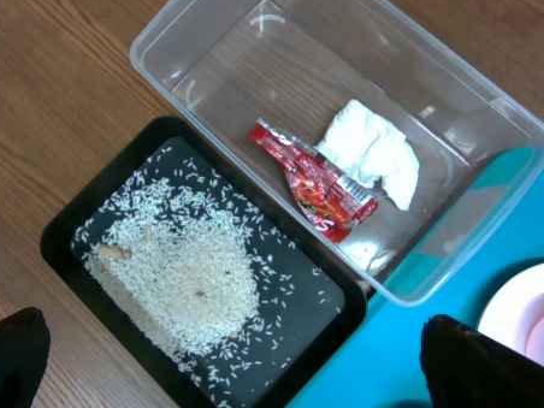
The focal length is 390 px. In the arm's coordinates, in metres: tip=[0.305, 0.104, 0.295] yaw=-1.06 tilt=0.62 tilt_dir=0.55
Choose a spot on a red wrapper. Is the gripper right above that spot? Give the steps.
Red wrapper: at (338, 204)
Going straight down, the gripper lands at: (244, 277)
Error right in the image ≈ 0.087 m
Error up in the image ≈ 0.068 m
Image right, in the arm's axes = (cos(yaw), sin(yaw)) = (cos(-1.06), sin(-1.06)) = (0.489, -0.872)
Image up, in the arm's axes = (-sin(yaw), cos(yaw)) = (0.872, 0.489)
Move = error right × image right + error up × image up = 0.087 × (0.489, -0.872) + 0.068 × (0.872, 0.489) = (0.102, -0.043) m
New position = tip + move = (0.305, 0.104) + (0.102, -0.043) = (0.407, 0.061) m
Length of the move = √(0.102² + (-0.043)²) = 0.111 m
Lined up (within 0.02 m)? 0.111 ≥ 0.02, so no
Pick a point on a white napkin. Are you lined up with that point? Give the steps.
White napkin: at (362, 145)
Going straight down, the gripper lands at: (244, 277)
Error right in the image ≈ 0.112 m
Error up in the image ≈ 0.125 m
Image right, in the arm's axes = (cos(yaw), sin(yaw)) = (cos(-1.06), sin(-1.06)) = (0.489, -0.872)
Image up, in the arm's axes = (-sin(yaw), cos(yaw)) = (0.872, 0.489)
Move = error right × image right + error up × image up = 0.112 × (0.489, -0.872) + 0.125 × (0.872, 0.489) = (0.164, -0.037) m
New position = tip + move = (0.305, 0.104) + (0.164, -0.037) = (0.469, 0.067) m
Length of the move = √(0.164² + (-0.037)²) = 0.168 m
Lined up (within 0.02 m)? 0.168 ≥ 0.02, so no
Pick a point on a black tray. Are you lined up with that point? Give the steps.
Black tray: at (320, 343)
Going straight down, the gripper lands at: (244, 277)
Error right in the image ≈ 0.074 m
Error up in the image ≈ -0.063 m
Image right, in the arm's axes = (cos(yaw), sin(yaw)) = (cos(-1.06), sin(-1.06)) = (0.489, -0.872)
Image up, in the arm's axes = (-sin(yaw), cos(yaw)) = (0.872, 0.489)
Move = error right × image right + error up × image up = 0.074 × (0.489, -0.872) + (-0.063) × (0.872, 0.489) = (-0.019, -0.095) m
New position = tip + move = (0.305, 0.104) + (-0.019, -0.095) = (0.286, 0.009) m
Length of the move = √((-0.019)² + (-0.095)²) = 0.097 m
Lined up (within 0.02 m)? 0.097 ≥ 0.02, so no
